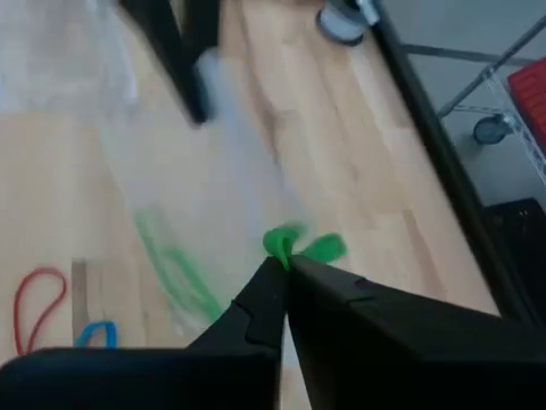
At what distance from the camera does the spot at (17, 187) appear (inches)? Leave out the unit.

9.9

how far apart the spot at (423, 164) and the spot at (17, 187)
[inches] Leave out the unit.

15.1

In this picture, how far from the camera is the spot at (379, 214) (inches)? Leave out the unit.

14.1

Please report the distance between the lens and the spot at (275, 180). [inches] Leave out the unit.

13.2

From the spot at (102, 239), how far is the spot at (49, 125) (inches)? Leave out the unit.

4.2

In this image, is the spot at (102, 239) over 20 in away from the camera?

no

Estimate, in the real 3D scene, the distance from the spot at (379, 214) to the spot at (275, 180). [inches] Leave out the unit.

4.2

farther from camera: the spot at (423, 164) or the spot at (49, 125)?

spot at (423, 164)

